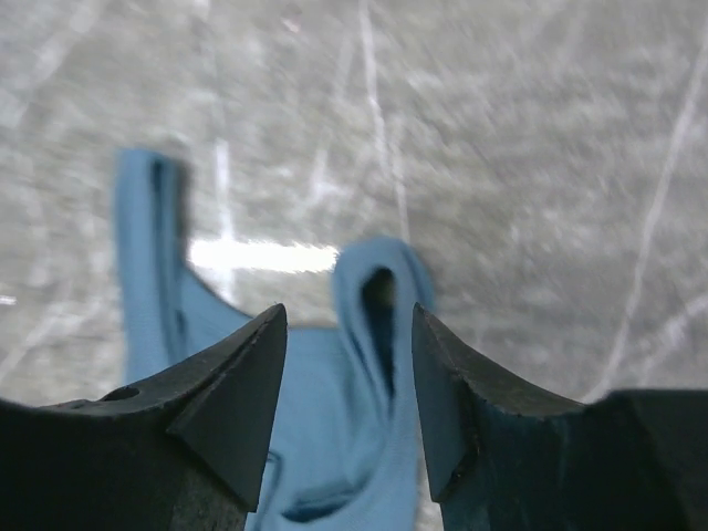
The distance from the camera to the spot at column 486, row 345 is 0.256 m.
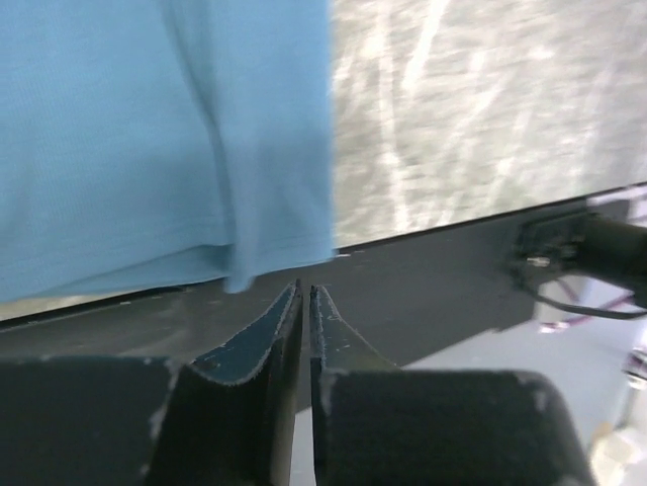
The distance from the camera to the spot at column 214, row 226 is 0.222 m.
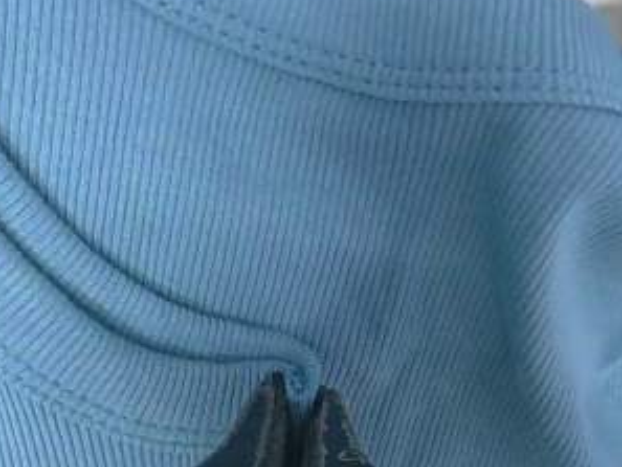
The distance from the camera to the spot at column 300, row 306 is 0.153 m.
